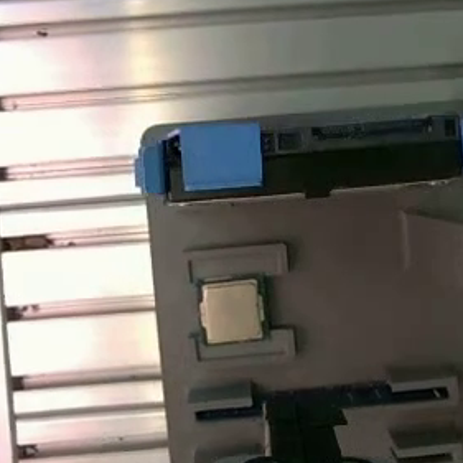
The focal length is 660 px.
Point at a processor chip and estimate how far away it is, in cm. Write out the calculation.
Position in the image: (233, 305)
Endpoints: (229, 280), (235, 341)
Apparent size = √((235 − 229)² + (341 − 280)²) = 61 px
True size ≈ 3.3 cm
Distance from the camera = focal length × true size / apparent size = 660 × 3.3 / 61 = 35.7 cm
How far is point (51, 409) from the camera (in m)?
0.373
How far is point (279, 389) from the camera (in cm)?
36.7
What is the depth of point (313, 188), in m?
0.219
